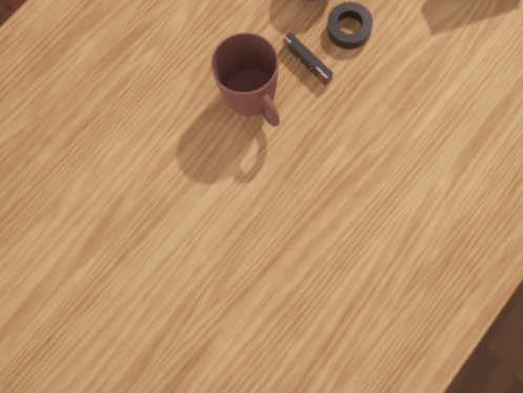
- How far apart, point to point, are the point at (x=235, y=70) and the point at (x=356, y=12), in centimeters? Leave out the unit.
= 16.5
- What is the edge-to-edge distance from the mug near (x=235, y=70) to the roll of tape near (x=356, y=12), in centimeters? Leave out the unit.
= 8.8
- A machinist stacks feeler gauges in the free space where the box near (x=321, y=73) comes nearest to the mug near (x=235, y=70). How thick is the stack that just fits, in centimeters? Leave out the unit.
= 4.0
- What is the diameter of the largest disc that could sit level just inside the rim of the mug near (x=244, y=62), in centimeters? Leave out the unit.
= 7.1
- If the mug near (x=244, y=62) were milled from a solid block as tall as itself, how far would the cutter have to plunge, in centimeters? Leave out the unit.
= 7.9
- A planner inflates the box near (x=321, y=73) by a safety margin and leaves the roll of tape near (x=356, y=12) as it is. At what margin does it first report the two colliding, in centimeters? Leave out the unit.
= 3.4
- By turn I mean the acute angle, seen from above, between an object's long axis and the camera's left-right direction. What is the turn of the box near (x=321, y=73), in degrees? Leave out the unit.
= 48
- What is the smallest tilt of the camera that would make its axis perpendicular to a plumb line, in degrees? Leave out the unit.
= 75
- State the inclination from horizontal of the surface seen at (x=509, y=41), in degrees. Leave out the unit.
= 0
